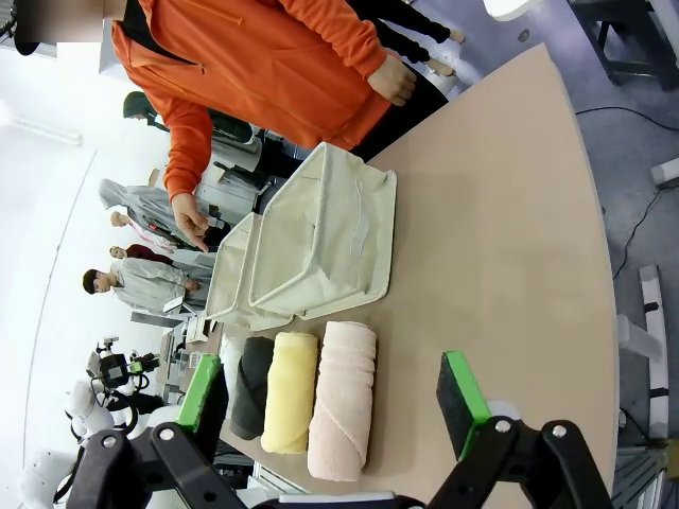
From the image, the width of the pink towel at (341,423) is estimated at 7.4 centimeters.
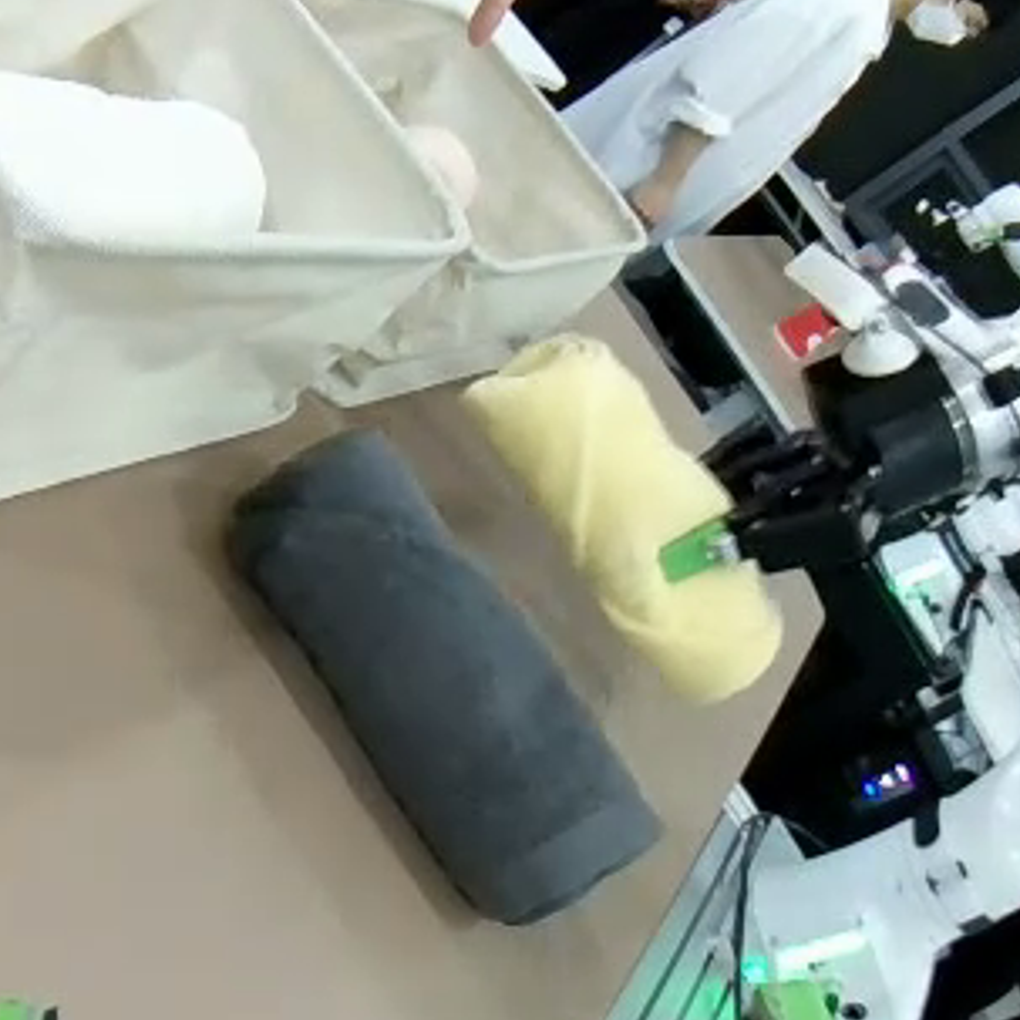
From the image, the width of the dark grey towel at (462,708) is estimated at 8.3 centimeters.
